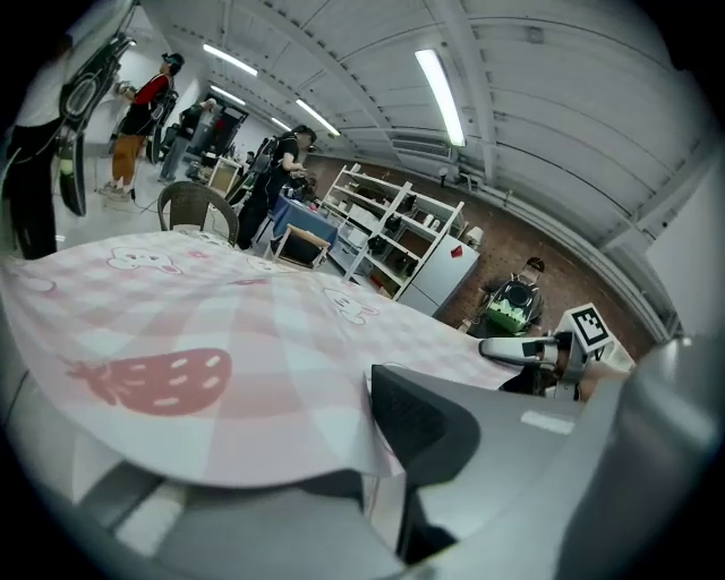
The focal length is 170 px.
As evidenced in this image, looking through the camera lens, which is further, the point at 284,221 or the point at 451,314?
the point at 451,314

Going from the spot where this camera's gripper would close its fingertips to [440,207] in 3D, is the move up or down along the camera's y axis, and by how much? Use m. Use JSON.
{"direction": "up", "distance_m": 1.189}

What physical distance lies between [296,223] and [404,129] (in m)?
2.565

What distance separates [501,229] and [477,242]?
2.371 feet

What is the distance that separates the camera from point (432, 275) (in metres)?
2.173

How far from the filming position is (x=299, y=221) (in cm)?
142.3

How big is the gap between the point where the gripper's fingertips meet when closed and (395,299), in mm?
2344

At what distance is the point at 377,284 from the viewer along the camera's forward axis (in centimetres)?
315.6

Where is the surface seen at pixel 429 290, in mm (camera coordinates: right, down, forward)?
(860, 69, 2168)

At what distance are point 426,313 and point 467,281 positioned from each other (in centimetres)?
93.9

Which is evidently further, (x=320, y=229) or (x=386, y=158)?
(x=386, y=158)

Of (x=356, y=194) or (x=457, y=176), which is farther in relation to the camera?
(x=356, y=194)

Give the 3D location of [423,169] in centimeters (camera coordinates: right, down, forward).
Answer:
(112.1, -222.2, 281.9)

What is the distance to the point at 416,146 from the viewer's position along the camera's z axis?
237.2 cm

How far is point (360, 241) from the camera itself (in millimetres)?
2836

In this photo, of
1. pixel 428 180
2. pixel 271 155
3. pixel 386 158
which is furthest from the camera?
pixel 386 158

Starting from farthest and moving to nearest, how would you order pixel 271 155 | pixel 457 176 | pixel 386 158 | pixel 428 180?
pixel 386 158 > pixel 428 180 > pixel 457 176 > pixel 271 155

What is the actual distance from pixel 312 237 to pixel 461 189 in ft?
9.069

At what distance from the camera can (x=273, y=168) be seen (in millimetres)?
1331

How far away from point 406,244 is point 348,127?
3.095 meters

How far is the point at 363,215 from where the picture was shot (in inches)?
117.36

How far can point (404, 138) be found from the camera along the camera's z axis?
248.3cm

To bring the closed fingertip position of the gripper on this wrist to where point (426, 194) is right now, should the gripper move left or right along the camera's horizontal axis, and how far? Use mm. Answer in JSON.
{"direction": "right", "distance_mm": 1187}

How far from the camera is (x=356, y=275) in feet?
9.919

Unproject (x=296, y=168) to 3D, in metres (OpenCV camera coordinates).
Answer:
(-0.659, -1.135, 1.406)

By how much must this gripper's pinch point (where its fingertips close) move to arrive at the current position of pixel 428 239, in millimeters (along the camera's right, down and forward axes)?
(1047, -806, 2555)

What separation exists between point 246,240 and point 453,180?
322.8 centimetres
